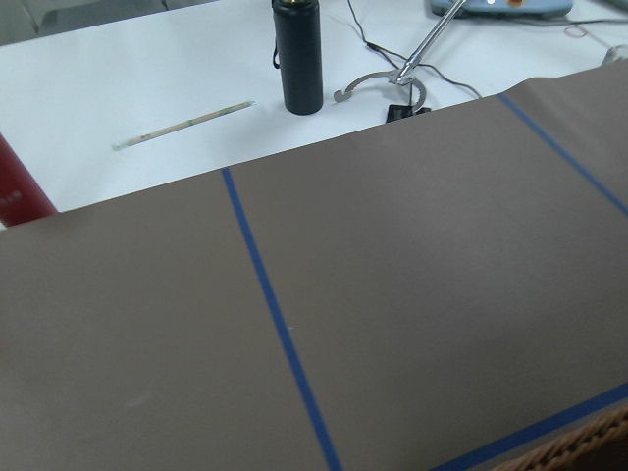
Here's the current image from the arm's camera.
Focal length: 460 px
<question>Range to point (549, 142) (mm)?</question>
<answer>513 millimetres.</answer>
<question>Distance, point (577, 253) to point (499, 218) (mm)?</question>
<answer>78 millimetres.</answer>
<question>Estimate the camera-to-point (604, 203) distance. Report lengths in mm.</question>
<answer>454 millimetres.</answer>
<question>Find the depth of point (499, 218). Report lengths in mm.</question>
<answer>468 millimetres.</answer>
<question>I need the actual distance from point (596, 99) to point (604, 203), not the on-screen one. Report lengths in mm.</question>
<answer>161 millimetres.</answer>
